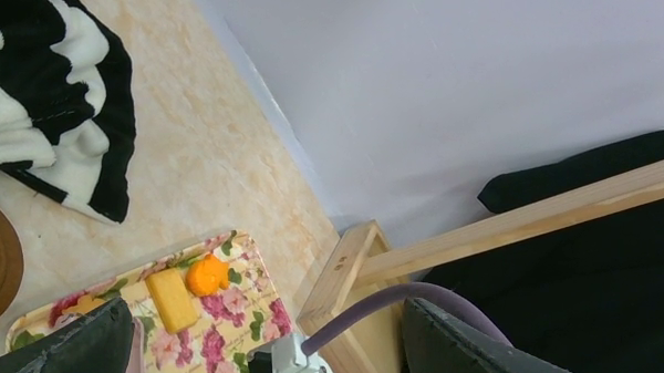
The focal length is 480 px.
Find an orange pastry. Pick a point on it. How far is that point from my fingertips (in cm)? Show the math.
Where the fingertips would meet: pixel (264, 302), depth: about 14.9 cm
Orange pastry: pixel (206, 275), depth: about 46.3 cm
Forward = object depth - fingertip depth = 46.3 - 14.9 = 31.4 cm
Right of the fingertips: about -5.6 cm
Down from the fingertips: about 1.5 cm
Total distance = sqrt(forward^2 + right^2 + down^2) = sqrt(31.4^2 + (-5.6)^2 + 1.5^2) = 31.9 cm
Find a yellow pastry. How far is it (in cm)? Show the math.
Location: (172, 298)
Opposite edges: (160, 271), (185, 328)
Size in pixels = sqrt((185 - 160)^2 + (328 - 271)^2) = 62 px
Physical size: about 5.6 cm
Depth = focal length * physical size / size in pixels = 480 * 5.6 / 62 = 43.4 cm
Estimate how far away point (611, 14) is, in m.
0.52
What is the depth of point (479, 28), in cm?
57.1
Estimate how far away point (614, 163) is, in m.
0.57
